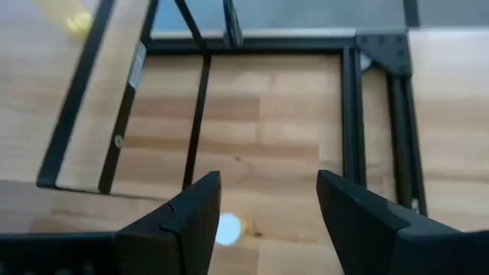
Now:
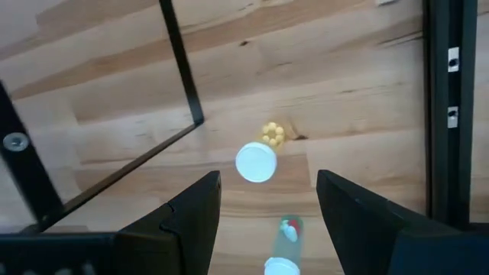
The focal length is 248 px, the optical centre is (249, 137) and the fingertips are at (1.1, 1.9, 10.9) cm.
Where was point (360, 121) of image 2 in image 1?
[302, 230]
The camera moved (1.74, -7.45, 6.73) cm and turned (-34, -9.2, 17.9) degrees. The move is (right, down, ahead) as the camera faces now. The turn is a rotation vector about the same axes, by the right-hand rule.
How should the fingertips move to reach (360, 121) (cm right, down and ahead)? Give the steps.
In image 1: (302, 230)
Lens distortion: small
With the camera's turn undone = (302, 230) rotated by (34, 9.2, -17.9) degrees = (348, 52)
Disparity in y = 52 - 121 = -69 px
Pixels from centre = 52 - 137 = -85 px
Depth = (focal length * move down - pixels from centre * move ahead) / disparity = (248 * (-7.45) - (-85) * 6.73) / (-69) = (-1847.6 - (-572.05)) / (-69) = -1275.55 / (-69) = 18.5 cm
Right of the camera = (x - centre x) * depth / focal length = (360 - 249) * 18.5 / 248 = 8.3 cm
Down from the camera = (y - centre y) * depth / focal length = (121 - 137) * 18.5 / 248 = -1.2 cm
Offset = (right, down, depth) - fingertips = (8.3, -1.2, 18.5) - (1.1, 1.9, 10.9) = (7.2, -3.1, 7.6) cm
Would closing now pinch that exact spot? no
